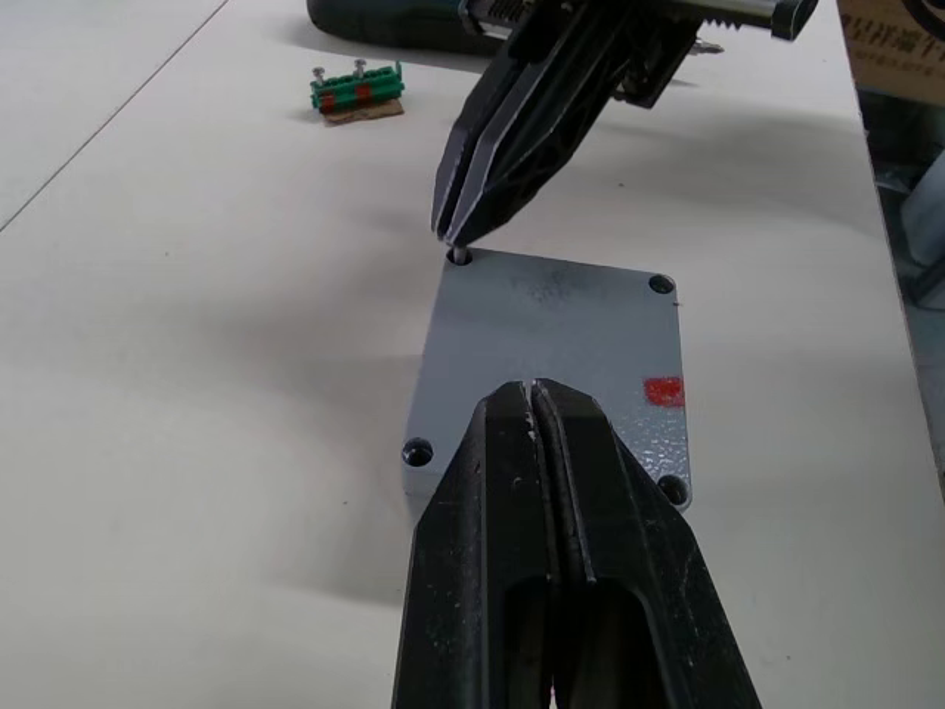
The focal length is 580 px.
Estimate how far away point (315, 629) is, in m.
0.17
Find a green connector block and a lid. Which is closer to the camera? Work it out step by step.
Green connector block: pixel (355, 93), depth ≈ 30.2 cm
Lid: pixel (547, 334), depth ≈ 15.5 cm
Compare the depths: 15.5 < 30.2
Closer: lid
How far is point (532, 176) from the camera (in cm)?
16.4
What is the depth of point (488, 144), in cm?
15.8
